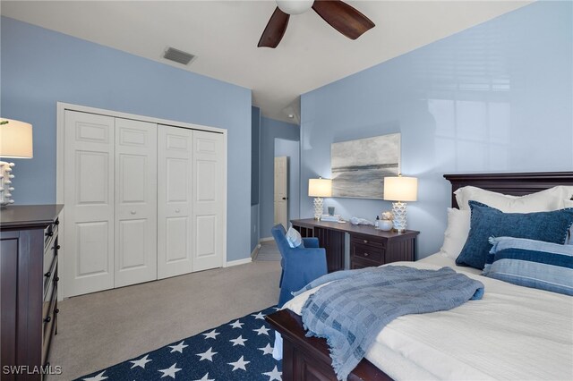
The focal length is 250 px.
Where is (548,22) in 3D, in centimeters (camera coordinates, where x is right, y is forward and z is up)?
(212, 206, 136)

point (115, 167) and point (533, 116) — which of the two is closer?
point (533, 116)

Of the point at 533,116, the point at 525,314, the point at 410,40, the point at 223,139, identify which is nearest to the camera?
the point at 525,314

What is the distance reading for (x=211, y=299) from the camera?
9.01ft

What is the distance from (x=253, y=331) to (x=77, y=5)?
3.25 meters

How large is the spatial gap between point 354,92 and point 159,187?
2.90 metres

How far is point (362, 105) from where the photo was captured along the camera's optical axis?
3414 millimetres

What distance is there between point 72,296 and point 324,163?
3523 millimetres

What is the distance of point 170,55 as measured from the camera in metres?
3.07

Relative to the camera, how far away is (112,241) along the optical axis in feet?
9.81

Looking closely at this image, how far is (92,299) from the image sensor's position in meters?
2.72

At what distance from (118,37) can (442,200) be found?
12.6 feet

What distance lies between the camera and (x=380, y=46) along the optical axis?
279 centimetres

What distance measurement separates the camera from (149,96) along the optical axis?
10.5ft

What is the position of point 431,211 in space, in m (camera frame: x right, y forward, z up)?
(1.57, 2.75, -0.23)

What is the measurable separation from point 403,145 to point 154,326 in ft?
10.3

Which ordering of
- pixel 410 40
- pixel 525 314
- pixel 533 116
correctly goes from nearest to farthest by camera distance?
pixel 525 314
pixel 533 116
pixel 410 40

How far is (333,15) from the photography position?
1.96 m

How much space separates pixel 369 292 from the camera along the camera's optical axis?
107 cm

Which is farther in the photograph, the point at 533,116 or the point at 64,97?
the point at 64,97

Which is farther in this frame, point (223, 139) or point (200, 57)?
point (223, 139)

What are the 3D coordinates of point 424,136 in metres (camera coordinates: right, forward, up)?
(1.52, 2.80, 0.59)

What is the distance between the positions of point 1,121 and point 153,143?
5.27 ft
